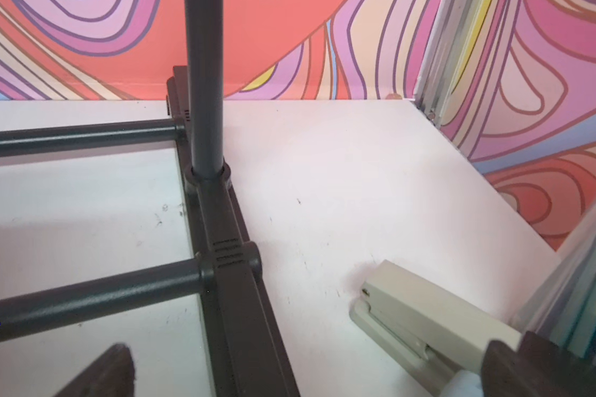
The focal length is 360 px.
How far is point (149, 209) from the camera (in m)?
0.28
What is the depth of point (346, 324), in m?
0.22
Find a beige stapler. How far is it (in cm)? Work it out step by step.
Pixel: (424, 314)
Opposite edges: (406, 371), (452, 293)
Apparent size = sqrt((452 - 406)**2 + (371 - 293)**2) = 91 px
Actual size ~ 4.8 cm
Distance = focal length * actual size / apparent size = 360 * 4.8 / 91 = 19.0 cm
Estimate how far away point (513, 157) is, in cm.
40.1
